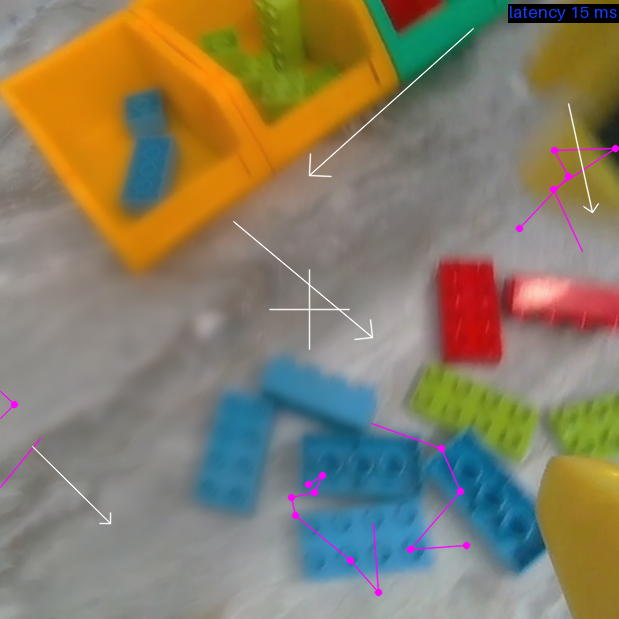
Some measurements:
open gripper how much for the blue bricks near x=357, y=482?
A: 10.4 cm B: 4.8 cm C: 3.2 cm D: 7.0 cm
C

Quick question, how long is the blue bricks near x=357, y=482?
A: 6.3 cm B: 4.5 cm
A

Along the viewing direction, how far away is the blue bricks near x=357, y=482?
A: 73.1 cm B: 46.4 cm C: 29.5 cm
C

